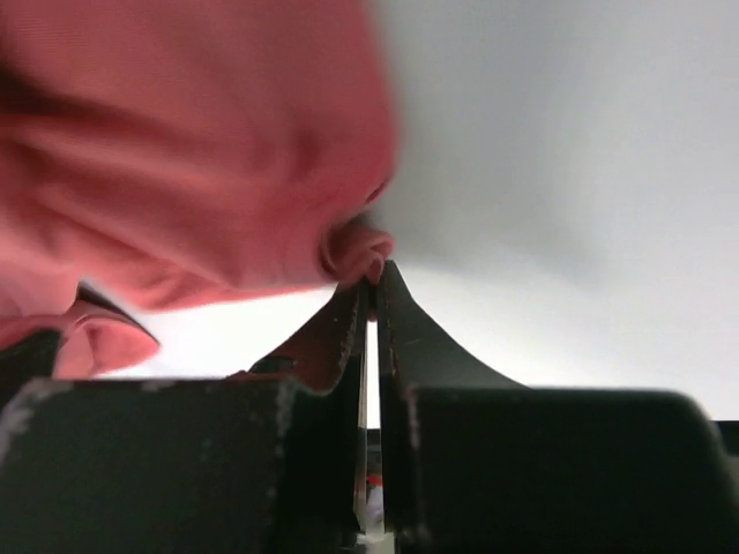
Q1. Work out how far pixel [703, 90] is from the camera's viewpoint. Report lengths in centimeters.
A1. 9.5 cm

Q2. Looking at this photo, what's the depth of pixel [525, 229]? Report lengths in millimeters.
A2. 135 mm

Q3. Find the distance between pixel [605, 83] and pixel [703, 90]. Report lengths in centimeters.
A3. 2.0 cm

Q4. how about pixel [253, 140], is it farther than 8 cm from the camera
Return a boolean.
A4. true

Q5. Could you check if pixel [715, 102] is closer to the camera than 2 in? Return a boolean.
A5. false

